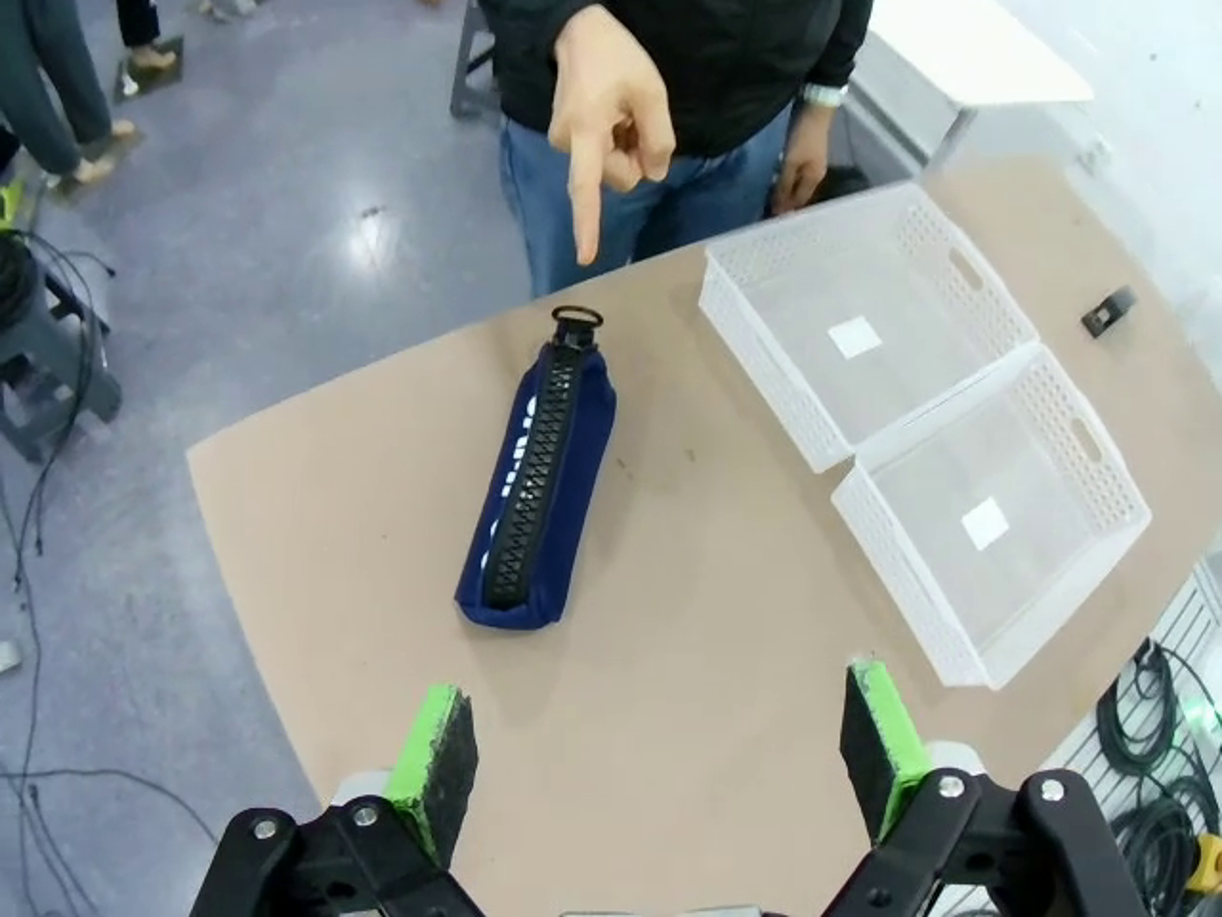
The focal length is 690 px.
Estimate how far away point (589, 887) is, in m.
0.42
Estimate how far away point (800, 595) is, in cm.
52.5
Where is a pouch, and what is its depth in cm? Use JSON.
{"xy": [539, 480], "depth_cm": 43.0}
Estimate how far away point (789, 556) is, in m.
0.54
